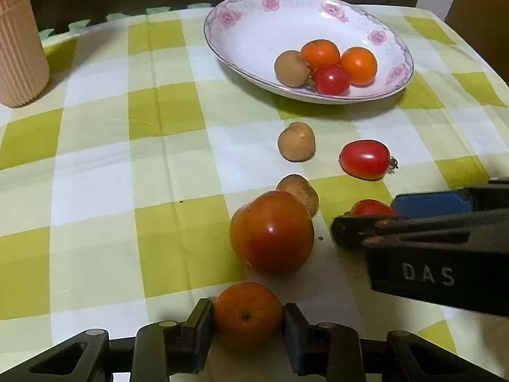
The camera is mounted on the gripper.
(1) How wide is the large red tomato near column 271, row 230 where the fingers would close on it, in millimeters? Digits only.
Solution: 40
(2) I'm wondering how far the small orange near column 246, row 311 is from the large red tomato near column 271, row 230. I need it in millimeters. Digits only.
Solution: 38
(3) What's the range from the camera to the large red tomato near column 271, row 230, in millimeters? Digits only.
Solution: 152
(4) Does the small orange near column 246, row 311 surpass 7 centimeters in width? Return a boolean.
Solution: false
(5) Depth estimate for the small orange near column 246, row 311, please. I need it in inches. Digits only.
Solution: 5.5
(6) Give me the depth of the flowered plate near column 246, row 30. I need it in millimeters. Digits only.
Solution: 272
